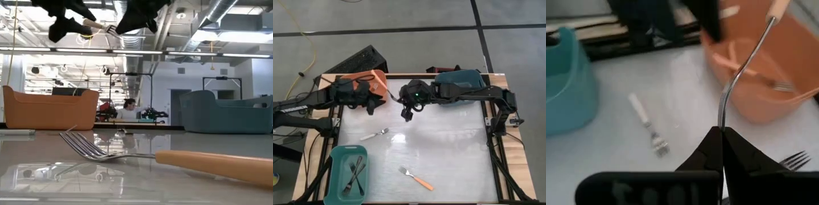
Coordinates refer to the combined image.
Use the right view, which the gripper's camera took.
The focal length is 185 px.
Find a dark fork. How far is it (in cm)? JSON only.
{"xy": [795, 159], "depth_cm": 34.0}
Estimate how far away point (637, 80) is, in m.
0.440
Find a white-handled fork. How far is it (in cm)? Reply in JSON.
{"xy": [648, 123], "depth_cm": 37.8}
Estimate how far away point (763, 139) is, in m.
0.365
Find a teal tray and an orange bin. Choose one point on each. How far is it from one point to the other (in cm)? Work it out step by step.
Teal tray: at (548, 85), depth ≈ 41.3 cm
Orange bin: at (761, 105), depth ≈ 31.8 cm
Difference in the image plane ≈ 45.4 cm
Depth difference = 41.3 - 31.8 = 9.5 cm
Total distance = √(difference in the image plane² + depth difference²) = √(45.4² + 9.5²) = 46.4 cm
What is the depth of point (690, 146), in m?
0.357
